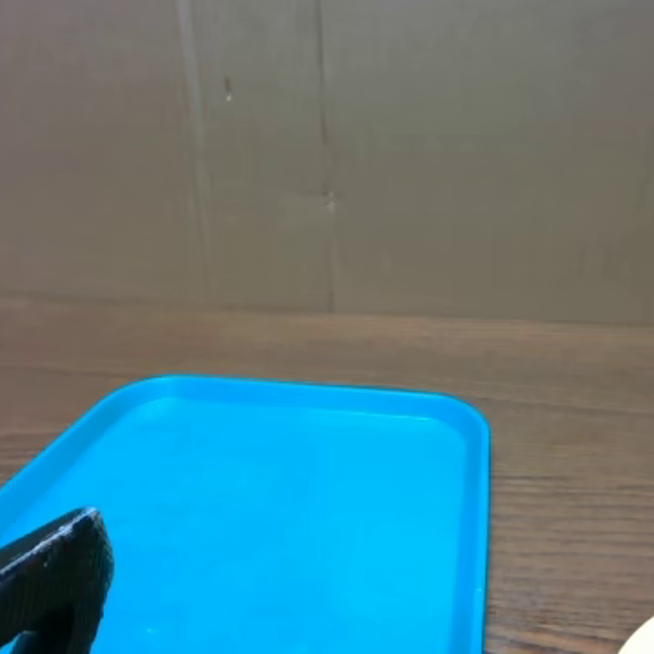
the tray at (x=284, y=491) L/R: left
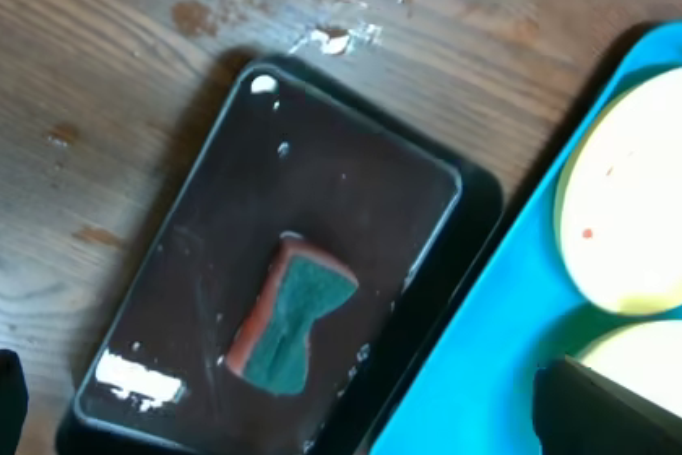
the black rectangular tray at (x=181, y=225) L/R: left
